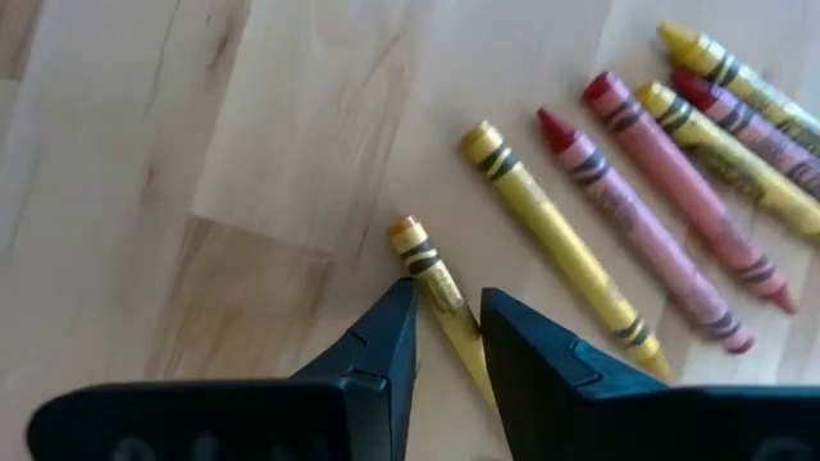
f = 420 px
I want to touch the yellow crayon at (436, 284). How should I move, in my own frame? Measure in millimeters.
6 millimeters to the left, 3 millimeters up, 3 millimeters forward

